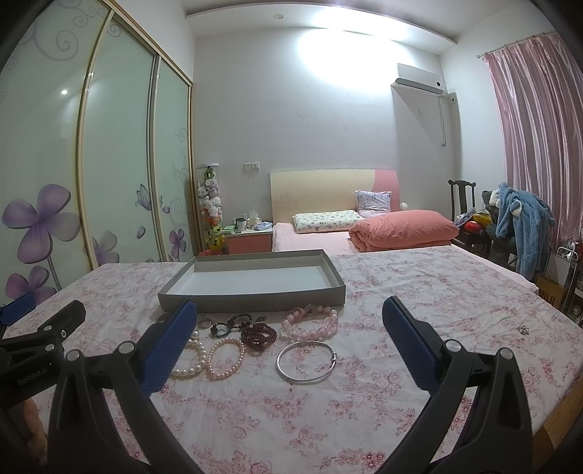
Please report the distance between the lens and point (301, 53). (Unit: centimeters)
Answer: 202.3 centimeters
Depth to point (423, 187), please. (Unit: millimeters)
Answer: 2468 millimeters
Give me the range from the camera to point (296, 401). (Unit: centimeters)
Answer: 17.8 centimeters
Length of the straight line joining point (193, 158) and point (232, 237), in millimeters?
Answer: 1048 millimeters
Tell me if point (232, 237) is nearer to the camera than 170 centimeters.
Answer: No
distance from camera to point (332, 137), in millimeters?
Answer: 2301 millimeters
